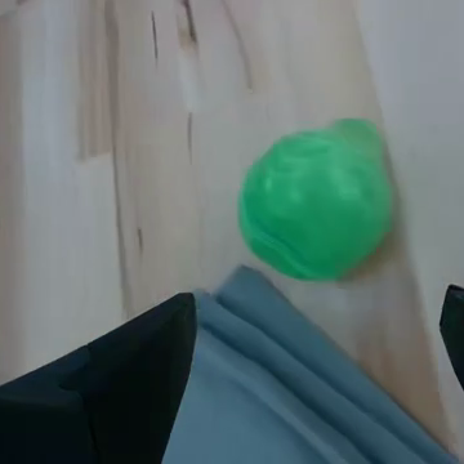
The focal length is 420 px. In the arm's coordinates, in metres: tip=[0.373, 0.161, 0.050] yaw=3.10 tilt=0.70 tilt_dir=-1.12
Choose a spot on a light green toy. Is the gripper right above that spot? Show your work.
Light green toy: pixel (315, 199)
Where the gripper would land: (356, 319)
Error right in the image ≈ -0.002 m
Error up in the image ≈ 0.033 m
Image right, in the arm's axes = (cos(yaw), sin(yaw)) = (cos(3.10), sin(3.10)) = (-0.999, 0.042)
Image up, in the arm's axes = (-sin(yaw), cos(yaw)) = (-0.042, -0.999)
Move = error right · image right + error up · image up = -0.002 · (-0.999, 0.042) + 0.033 · (-0.042, -0.999) = (0.001, -0.033) m
New position = tip + move = (0.373, 0.161) + (0.001, -0.033) = (0.374, 0.128) m
Length of the move = √(0.001² + (-0.033)²) = 0.033 m
Lined up (within 0.02 m)? 0.033 ≥ 0.02, so no
